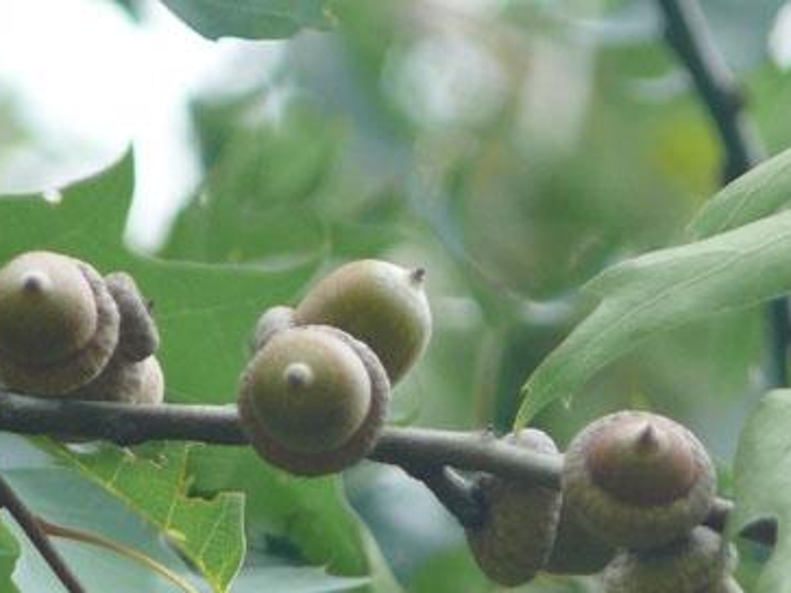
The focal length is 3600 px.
Given the spot at (301, 367) and the spot at (371, 587), the farther one from the lens is the spot at (371, 587).
In camera coordinates, the acorn cap @ (515, 519) has a depth of 41.2 cm.
Straight-line distance, the acorn cap @ (515, 519) to the spot at (371, 587): 12.8 cm.
Along the camera's viewing axis, the spot at (774, 256) is 42.6 cm out.
The depth of the spot at (49, 339) is 40.5 cm.
The spot at (49, 339) and the spot at (301, 367) sit about 3.1 cm from each other.
